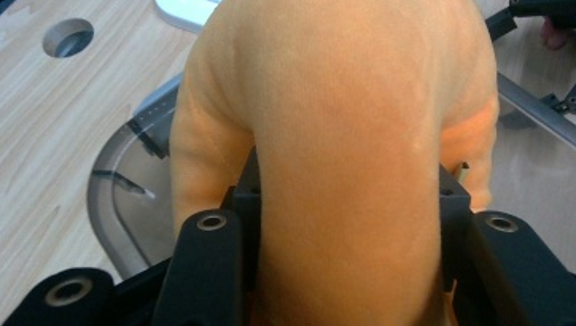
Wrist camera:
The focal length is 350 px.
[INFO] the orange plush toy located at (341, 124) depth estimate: 0.068 m
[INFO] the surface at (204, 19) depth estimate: 0.339 m
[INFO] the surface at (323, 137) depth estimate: 0.069 m
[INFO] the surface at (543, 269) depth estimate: 0.059 m
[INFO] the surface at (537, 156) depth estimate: 0.260 m
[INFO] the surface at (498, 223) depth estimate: 0.074 m
